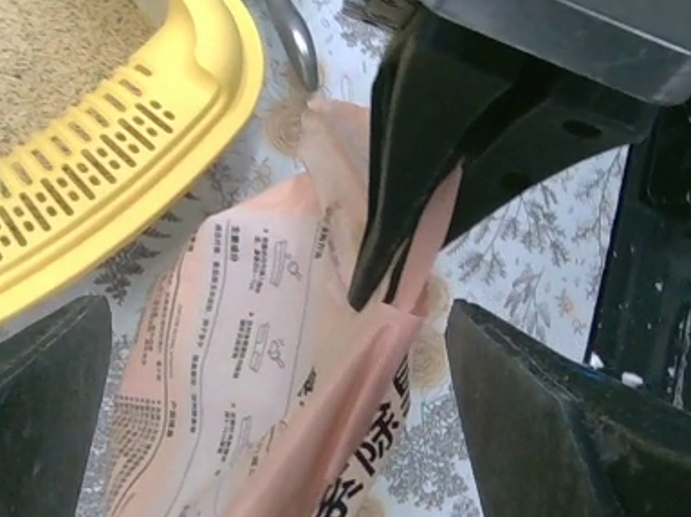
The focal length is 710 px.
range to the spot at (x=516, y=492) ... 11 centimeters
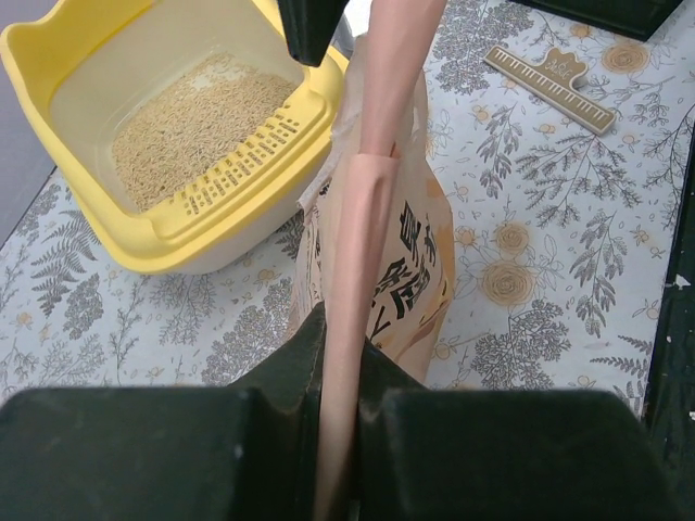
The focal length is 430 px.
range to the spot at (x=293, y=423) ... 6 centimeters
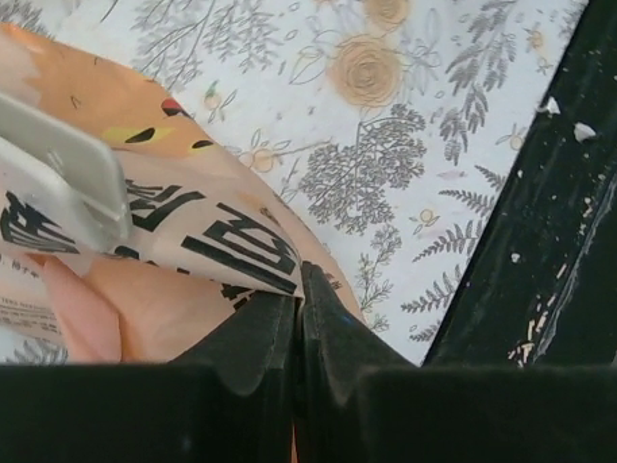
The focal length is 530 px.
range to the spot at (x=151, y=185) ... 13 centimeters
